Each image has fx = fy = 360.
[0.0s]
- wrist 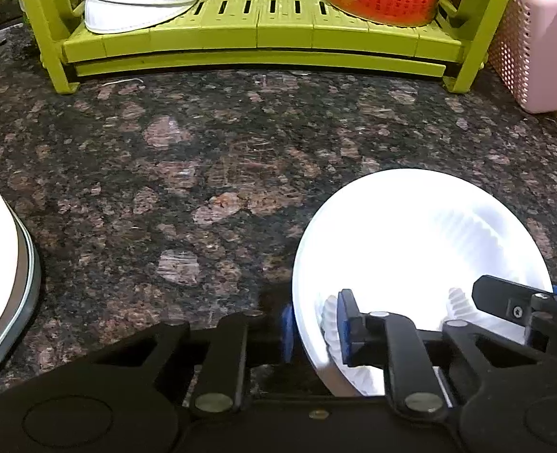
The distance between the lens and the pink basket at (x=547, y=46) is 223 mm.
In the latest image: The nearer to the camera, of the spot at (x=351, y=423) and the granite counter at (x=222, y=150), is the spot at (x=351, y=423).
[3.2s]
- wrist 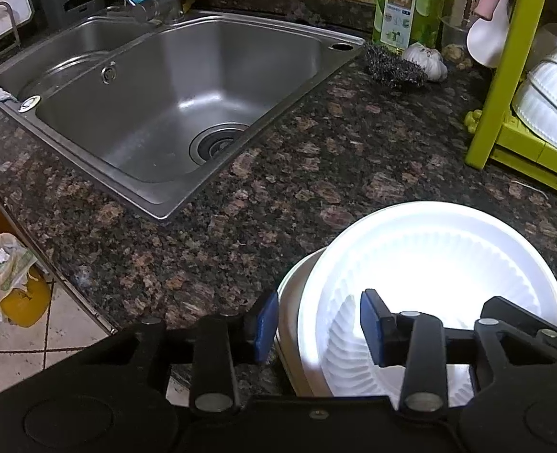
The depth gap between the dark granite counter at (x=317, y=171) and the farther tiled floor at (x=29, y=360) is 712 mm.
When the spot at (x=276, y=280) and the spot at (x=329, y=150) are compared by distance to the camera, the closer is the spot at (x=276, y=280).
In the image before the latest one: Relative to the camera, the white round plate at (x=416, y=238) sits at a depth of 179 mm.
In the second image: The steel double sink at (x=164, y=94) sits 696 mm from the camera.
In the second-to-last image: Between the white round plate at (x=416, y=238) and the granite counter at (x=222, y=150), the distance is 158 mm.
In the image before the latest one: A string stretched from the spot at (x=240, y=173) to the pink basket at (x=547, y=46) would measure 296 mm.
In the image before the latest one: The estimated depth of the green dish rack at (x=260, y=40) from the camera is 283 mm.
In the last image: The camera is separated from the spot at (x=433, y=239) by 172 mm.
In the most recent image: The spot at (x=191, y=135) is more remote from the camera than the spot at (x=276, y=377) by 495 mm.
